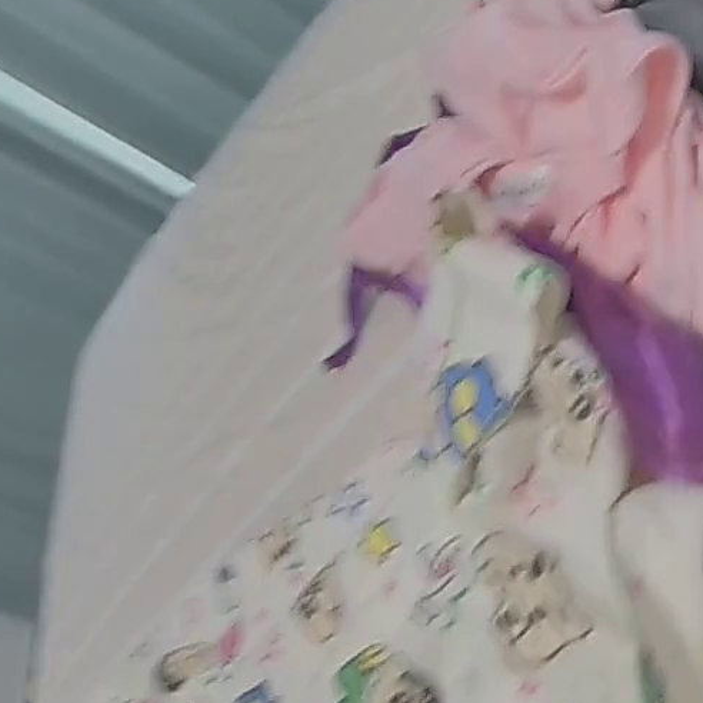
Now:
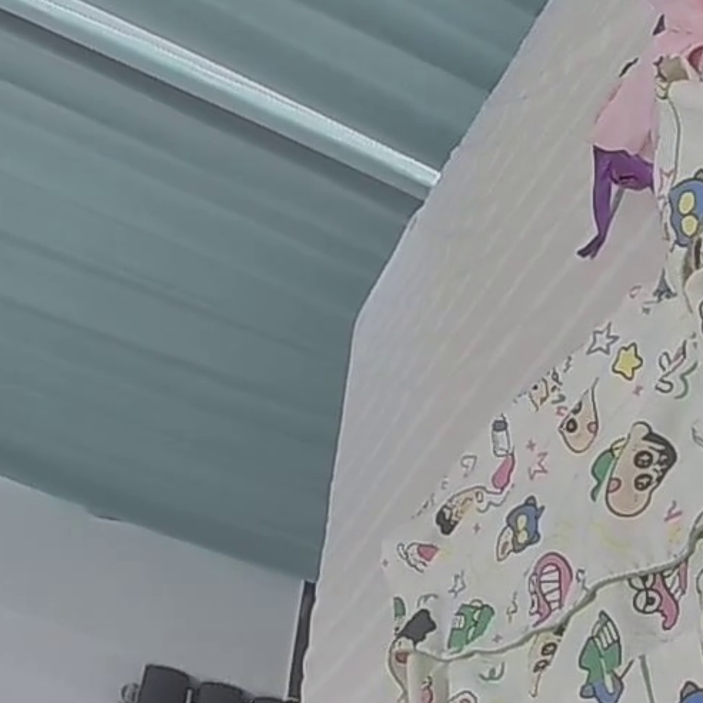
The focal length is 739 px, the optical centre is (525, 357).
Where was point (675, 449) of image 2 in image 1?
[441, 696]
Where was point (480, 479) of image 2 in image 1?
[205, 637]
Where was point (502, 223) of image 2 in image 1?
[242, 285]
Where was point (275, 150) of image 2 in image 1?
[3, 150]
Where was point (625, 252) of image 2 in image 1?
[379, 377]
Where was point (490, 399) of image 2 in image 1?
[217, 523]
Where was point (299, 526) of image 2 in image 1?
[27, 565]
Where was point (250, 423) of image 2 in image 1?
out of view
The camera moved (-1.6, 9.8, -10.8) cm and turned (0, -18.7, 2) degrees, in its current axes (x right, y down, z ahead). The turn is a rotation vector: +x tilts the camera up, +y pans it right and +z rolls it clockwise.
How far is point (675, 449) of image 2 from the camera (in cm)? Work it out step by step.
Same point in image 1: (441, 696)
Lens distortion: too large to triangulate
Depth ≈ 42.0 cm
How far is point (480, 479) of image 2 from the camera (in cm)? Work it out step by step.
Same point in image 1: (205, 637)
Lens distortion: too large to triangulate
Depth ≈ 65.3 cm
